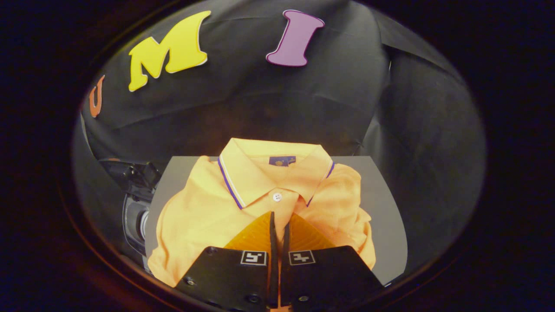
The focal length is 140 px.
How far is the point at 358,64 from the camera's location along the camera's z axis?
295mm

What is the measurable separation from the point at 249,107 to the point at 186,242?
1.612ft

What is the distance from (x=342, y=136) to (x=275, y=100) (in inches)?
11.93

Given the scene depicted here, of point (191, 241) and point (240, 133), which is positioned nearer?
point (191, 241)

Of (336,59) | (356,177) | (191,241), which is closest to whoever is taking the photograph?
(191,241)

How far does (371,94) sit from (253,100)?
416 mm

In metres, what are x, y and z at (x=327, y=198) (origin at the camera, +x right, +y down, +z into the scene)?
(0.046, 0.047, 0.131)

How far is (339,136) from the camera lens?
52.0 centimetres

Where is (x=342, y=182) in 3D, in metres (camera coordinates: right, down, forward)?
(0.067, 0.031, 0.142)

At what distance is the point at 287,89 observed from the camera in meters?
0.440

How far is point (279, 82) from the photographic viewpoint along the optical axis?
1.352ft

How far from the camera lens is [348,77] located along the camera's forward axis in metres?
0.348

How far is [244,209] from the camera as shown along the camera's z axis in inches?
5.05

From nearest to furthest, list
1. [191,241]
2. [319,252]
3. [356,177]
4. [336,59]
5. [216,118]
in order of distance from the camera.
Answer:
1. [319,252]
2. [191,241]
3. [356,177]
4. [336,59]
5. [216,118]

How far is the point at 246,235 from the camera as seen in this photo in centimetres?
9.3

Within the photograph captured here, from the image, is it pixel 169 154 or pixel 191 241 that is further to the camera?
pixel 169 154

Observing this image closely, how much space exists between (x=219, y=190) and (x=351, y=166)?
187 mm

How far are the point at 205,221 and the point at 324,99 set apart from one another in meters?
0.521

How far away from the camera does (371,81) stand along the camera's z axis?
31.7cm

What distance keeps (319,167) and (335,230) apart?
0.083 metres

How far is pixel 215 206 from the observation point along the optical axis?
0.128 metres

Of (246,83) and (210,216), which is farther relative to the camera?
(246,83)

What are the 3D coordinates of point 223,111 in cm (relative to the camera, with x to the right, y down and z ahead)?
(-21.2, -19.5, 45.4)
